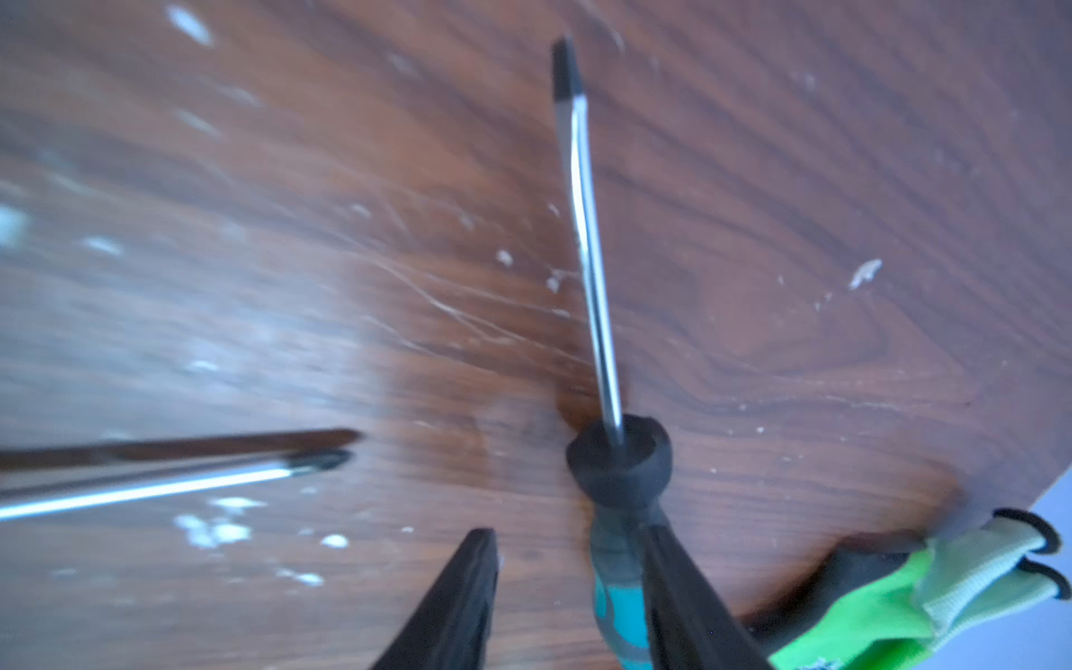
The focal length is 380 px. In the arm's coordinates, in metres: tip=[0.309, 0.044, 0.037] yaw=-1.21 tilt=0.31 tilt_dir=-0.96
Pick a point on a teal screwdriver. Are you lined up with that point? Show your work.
Teal screwdriver: pixel (617, 464)
Spot straight below the gripper: (533, 485)
Error right in the image ≈ 0.018 m
Error up in the image ≈ 0.018 m
Image right, in the arm's axes = (cos(yaw), sin(yaw)) = (cos(-1.21), sin(-1.21)) = (0.353, -0.936)
Image up, in the arm's axes = (-sin(yaw), cos(yaw)) = (0.936, 0.353)
Move = error right × image right + error up × image up = 0.018 × (0.353, -0.936) + 0.018 × (0.936, 0.353) = (0.023, -0.010) m
Target = tip + move = (0.309, 0.044) + (0.023, -0.010) = (0.332, 0.034) m
Distance to move = √(0.023² + (-0.010)²) = 0.025 m
Lined up (within 0.02 m)? 0.025 ≥ 0.02, so no
